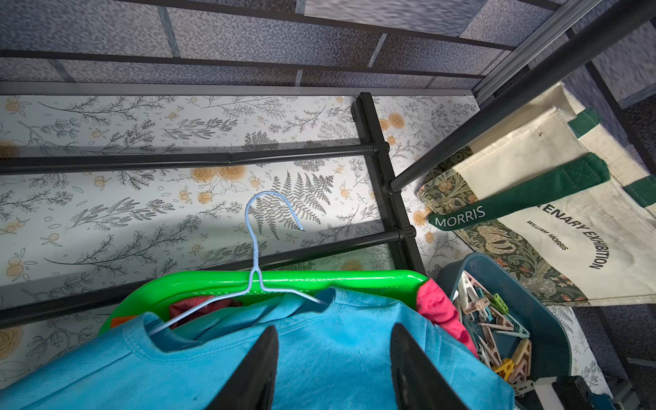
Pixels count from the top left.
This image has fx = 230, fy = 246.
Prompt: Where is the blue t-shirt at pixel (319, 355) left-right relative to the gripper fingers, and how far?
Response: 1.3 centimeters left

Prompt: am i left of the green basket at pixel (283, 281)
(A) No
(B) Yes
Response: A

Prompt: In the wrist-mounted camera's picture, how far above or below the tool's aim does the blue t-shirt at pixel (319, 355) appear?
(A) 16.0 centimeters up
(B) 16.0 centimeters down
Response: B

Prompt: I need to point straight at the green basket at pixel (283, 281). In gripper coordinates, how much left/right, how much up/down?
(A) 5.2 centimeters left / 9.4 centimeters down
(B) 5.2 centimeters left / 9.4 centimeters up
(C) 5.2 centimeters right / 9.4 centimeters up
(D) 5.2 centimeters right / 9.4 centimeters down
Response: A

